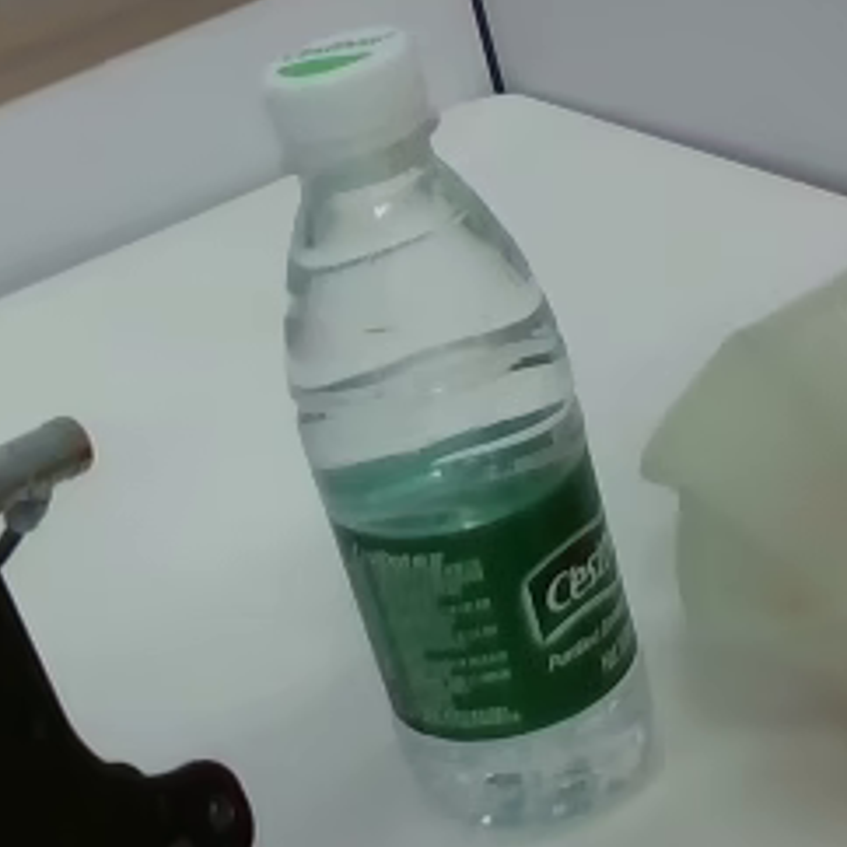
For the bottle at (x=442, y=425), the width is 6cm.
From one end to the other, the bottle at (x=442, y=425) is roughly 18cm.
